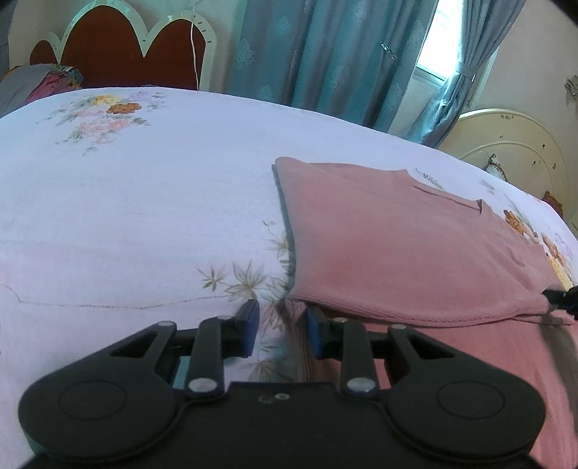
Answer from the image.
Checking: how far is the flowered bed sheet at (145,202) from my camera right now?
Options: 21 cm | 13 cm
-> 21 cm
What depth would a depth sensor at the camera report for the point at (85,341)?
Options: 28 cm | 43 cm | 11 cm | 18 cm
-> 11 cm
Looking at this photo, would you say the point at (276,36) is nearer to the camera than the point at (280,87)?
Options: No | Yes
-> Yes
How far away from the viewer does the point at (411,61) sit?
Options: 96 cm | 202 cm | 428 cm | 45 cm
-> 96 cm
Along the viewing direction, how far away is the point at (426,166)?
Options: 121 cm | 44 cm | 73 cm
-> 44 cm
Camera-to-point at (492,116) range?
Options: 60 cm | 32 cm | 111 cm | 17 cm
-> 111 cm
